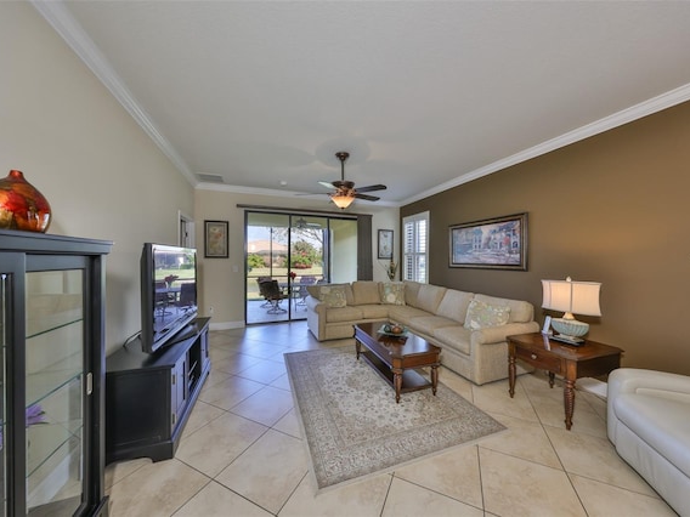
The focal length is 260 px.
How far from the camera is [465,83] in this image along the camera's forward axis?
6.70ft

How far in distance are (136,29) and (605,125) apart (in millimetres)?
3946

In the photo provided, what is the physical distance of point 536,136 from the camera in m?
2.91

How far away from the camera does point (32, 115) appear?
1.38 m

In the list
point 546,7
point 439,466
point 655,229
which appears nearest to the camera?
point 546,7

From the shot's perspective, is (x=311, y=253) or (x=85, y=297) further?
(x=311, y=253)

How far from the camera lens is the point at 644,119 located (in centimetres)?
232

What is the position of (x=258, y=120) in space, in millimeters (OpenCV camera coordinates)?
(-871, -1383, 2606)

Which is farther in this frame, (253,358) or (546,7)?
(253,358)

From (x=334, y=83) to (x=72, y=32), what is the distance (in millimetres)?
1630

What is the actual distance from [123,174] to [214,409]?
7.36 feet

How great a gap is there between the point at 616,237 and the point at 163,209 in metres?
4.93

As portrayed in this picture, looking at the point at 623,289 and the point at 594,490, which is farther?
the point at 623,289

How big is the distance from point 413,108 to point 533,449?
2.90m

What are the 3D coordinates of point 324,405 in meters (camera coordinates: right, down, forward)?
(-0.19, 1.36, 2.41)

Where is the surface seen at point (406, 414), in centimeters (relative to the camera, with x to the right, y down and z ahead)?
(54, 137, 228)

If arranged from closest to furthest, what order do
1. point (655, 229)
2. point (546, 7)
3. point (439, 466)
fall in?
point (546, 7)
point (439, 466)
point (655, 229)

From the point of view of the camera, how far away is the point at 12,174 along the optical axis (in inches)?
36.8

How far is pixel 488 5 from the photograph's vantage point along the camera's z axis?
142 cm

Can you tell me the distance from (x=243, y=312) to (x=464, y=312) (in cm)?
395

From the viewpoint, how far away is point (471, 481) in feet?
5.32

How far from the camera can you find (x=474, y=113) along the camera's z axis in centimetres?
248

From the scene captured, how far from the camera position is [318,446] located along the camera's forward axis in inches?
75.1
